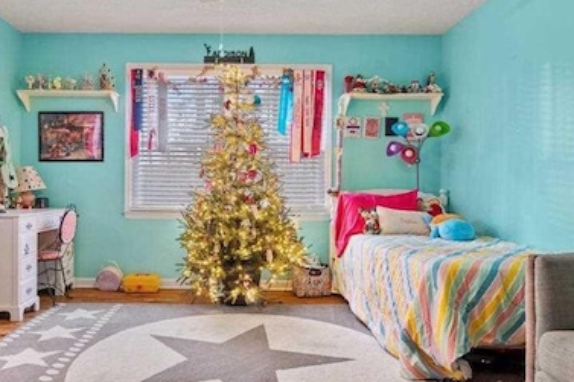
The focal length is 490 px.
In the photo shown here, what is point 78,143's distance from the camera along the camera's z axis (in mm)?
4556

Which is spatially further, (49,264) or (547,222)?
(49,264)

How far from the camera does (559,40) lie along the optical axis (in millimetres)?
3147

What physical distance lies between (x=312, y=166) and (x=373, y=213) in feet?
3.06

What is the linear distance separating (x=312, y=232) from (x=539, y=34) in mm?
2423

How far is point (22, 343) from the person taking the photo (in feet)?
9.36

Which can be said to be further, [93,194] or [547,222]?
[93,194]

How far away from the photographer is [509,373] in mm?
2683

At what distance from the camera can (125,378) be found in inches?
93.9

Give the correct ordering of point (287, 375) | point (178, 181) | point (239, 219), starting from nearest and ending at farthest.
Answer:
point (287, 375) < point (239, 219) < point (178, 181)

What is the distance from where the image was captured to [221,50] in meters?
4.58

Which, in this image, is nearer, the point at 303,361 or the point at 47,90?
the point at 303,361

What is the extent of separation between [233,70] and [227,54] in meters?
0.59

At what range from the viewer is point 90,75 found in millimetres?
4551

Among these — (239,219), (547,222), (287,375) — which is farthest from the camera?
(239,219)

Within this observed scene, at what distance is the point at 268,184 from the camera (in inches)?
159

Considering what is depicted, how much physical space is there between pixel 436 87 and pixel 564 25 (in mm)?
1621

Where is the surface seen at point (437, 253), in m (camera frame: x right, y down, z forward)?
(0.84, 0.35, 2.90)

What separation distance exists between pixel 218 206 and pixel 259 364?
5.05 feet

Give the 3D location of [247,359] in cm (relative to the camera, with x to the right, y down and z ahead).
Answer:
(-23, 94, 272)

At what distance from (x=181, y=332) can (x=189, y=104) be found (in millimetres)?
2345

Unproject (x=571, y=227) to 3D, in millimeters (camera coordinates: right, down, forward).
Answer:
(1633, 214, 3067)

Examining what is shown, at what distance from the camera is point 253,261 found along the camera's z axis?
399 centimetres
